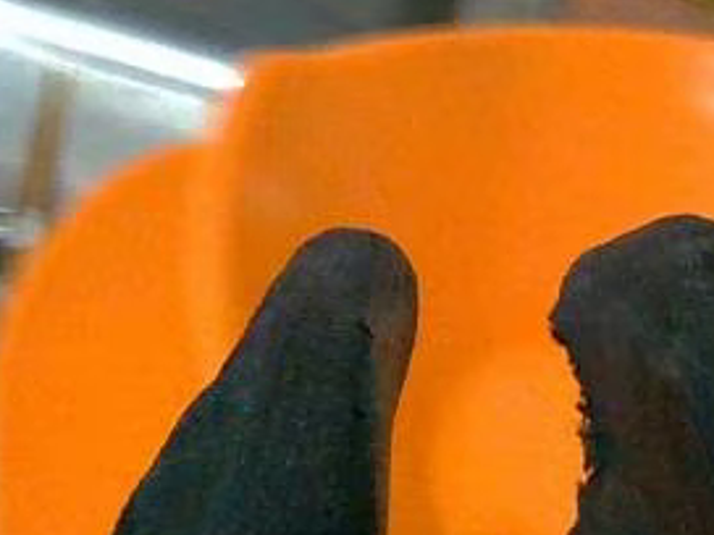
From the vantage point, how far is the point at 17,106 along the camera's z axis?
1.757 feet

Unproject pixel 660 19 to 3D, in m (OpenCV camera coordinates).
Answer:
(0.125, -0.102, 0.423)

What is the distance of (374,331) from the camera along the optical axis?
8.5cm

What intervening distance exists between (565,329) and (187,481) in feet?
0.153

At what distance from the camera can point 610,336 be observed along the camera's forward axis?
90mm

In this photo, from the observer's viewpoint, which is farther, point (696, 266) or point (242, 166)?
point (242, 166)

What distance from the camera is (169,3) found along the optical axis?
0.554m

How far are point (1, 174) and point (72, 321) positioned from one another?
0.324m

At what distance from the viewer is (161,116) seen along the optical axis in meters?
0.548

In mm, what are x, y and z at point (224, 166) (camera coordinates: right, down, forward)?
(-22, -17, 175)

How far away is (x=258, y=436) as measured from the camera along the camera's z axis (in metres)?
0.070

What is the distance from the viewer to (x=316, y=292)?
0.290ft

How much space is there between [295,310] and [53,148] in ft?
1.524

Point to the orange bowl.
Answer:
[492,381]

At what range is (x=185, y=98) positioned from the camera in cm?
55.8

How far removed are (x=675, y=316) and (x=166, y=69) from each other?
51.0cm
